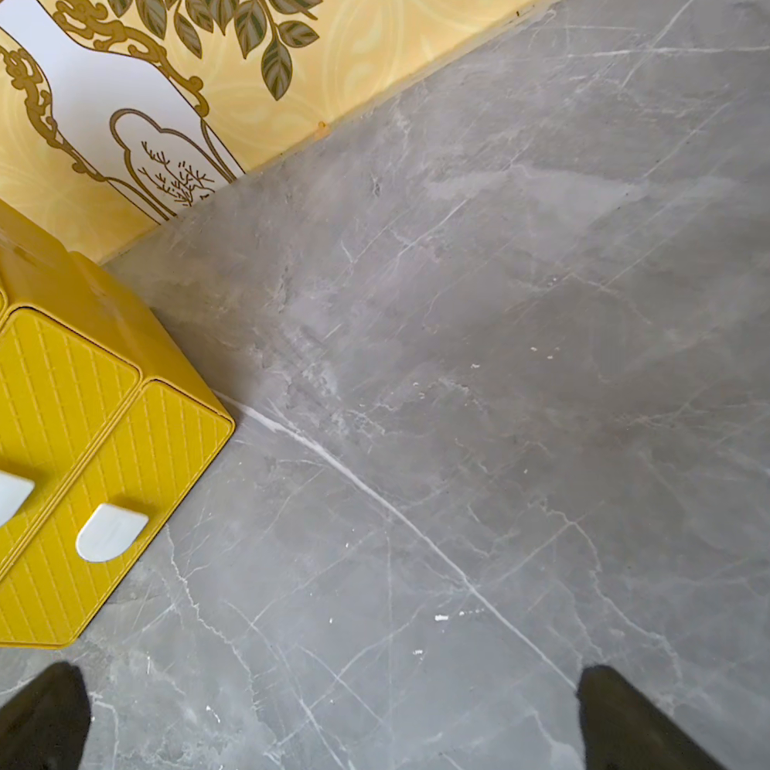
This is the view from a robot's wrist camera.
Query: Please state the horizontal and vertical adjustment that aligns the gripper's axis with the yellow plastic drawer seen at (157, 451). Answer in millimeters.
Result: 99 to the left / 80 down
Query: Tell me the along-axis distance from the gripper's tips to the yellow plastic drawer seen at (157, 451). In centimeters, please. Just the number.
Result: 20.2
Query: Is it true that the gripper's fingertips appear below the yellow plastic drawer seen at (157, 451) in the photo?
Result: yes
